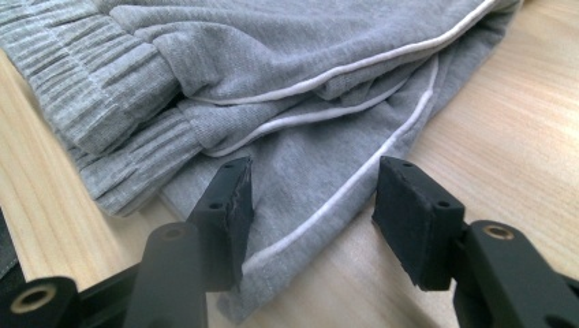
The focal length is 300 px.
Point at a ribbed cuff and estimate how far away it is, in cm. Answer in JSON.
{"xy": [99, 77], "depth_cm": 10.4}
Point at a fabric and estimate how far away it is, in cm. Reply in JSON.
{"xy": [182, 85], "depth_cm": 10.7}
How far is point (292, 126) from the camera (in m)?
0.100
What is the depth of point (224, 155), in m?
0.099
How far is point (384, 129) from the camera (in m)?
0.103
